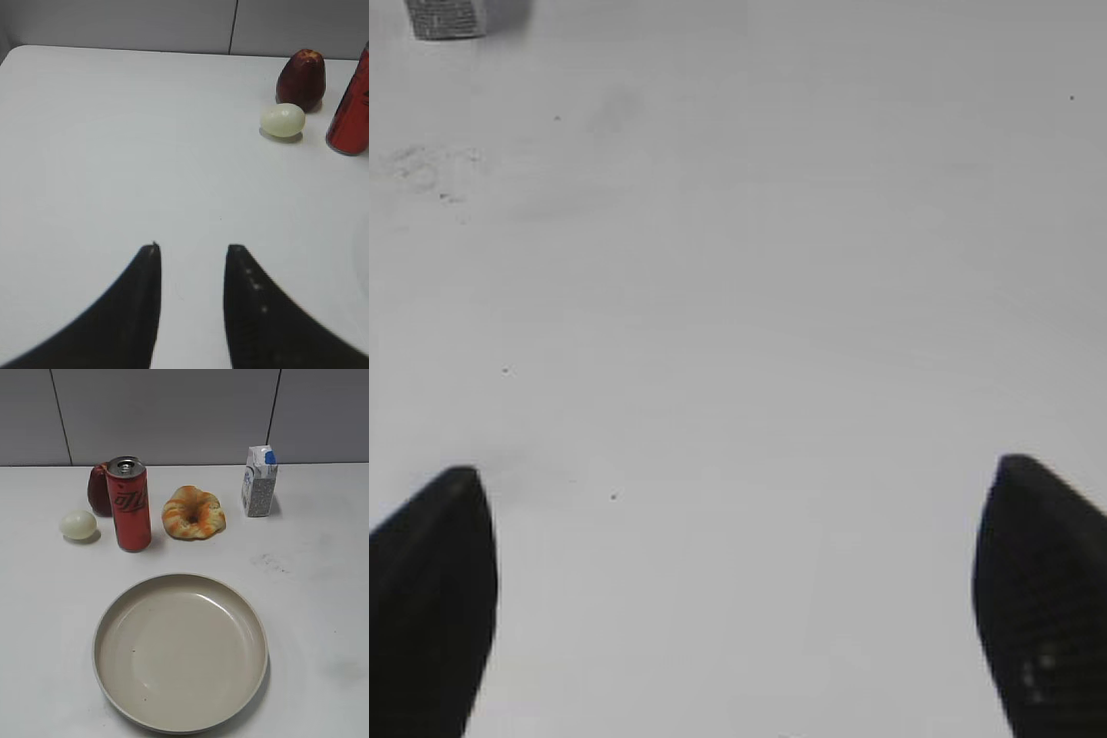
**Question:** What depth does the camera see the bare table seen at 902,206 at (cm)? Roughly is fine. Just the number.
**Answer:** 43

**Question:** What depth does the camera see the spot at 1081,558 at (cm)? Roughly is fine. Just the number.
**Answer:** 9

**Question:** What depth does the camera see the spot at 1057,615 at (cm)? Roughly is fine. Just the number.
**Answer:** 10

**Question:** What depth does the camera see the spot at 512,462 at (cm)? Roughly is fine. Just the number.
**Answer:** 37

